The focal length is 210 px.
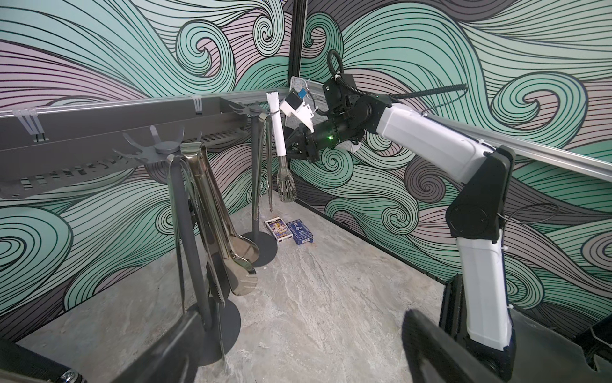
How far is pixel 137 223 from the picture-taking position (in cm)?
56.1

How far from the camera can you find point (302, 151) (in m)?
0.527

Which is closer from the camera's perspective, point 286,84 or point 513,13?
point 513,13

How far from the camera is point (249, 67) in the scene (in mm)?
621

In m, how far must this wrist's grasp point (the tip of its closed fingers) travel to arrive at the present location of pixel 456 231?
0.371

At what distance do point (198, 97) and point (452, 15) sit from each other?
0.611m

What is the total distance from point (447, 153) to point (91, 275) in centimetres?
80.6

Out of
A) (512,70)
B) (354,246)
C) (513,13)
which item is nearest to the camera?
(513,13)

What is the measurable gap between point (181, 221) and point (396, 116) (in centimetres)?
40.8

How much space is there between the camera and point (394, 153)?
26.96 inches

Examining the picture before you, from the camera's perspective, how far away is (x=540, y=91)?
0.452m

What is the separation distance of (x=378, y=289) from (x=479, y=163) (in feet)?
1.395

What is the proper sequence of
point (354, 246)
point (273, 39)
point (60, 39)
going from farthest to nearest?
point (354, 246)
point (273, 39)
point (60, 39)

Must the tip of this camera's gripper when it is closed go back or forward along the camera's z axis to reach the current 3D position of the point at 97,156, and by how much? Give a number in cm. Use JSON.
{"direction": "forward", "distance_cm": 21.2}

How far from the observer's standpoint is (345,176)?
819mm

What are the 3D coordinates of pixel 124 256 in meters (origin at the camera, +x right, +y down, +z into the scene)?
(-0.465, 0.149, 0.559)

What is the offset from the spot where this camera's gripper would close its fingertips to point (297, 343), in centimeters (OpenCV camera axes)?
(-1.0, 26.5, 39.2)

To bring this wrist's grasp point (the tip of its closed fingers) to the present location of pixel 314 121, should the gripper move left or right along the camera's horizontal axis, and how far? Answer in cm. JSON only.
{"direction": "right", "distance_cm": 3.1}

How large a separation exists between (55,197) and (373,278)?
77.4 cm

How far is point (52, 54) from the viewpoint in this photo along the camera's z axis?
0.344 metres

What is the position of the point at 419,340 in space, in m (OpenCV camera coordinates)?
(0.044, 0.051, 0.080)

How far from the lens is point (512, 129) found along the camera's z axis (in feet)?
1.643

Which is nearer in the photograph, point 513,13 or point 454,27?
point 513,13

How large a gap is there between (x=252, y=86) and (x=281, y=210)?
425mm

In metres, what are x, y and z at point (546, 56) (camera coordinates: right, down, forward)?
(0.489, -0.260, 0.428)

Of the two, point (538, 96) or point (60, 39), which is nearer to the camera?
point (60, 39)

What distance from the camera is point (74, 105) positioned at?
0.377 meters
